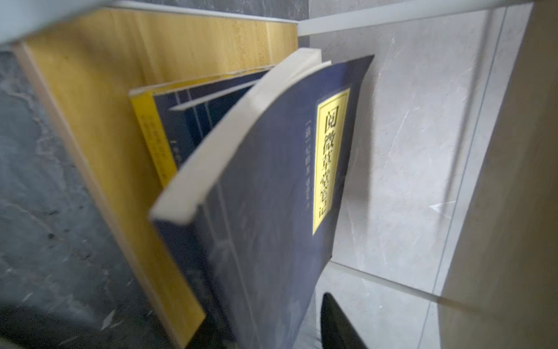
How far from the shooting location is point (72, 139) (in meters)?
0.076

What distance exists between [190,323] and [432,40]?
382mm

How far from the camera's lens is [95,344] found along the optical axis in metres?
0.121

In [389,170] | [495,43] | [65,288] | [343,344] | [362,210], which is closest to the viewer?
[343,344]

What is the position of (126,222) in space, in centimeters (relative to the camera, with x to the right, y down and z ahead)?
(-6.5, 1.9, 9.4)

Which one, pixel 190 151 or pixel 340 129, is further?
pixel 340 129

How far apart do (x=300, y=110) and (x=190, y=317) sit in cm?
12.7

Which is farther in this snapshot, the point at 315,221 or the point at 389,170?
the point at 389,170

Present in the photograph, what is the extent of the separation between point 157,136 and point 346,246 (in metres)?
0.453

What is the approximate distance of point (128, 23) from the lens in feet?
0.284

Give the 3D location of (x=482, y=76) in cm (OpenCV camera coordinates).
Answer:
(25.2, -11.4, 27.8)

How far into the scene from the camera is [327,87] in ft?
0.371

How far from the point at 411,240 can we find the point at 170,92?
445mm

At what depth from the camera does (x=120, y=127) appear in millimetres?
88

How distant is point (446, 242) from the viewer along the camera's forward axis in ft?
1.230

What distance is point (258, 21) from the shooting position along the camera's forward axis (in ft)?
0.518

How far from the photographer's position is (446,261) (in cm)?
38.6

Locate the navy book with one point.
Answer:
(276, 169)
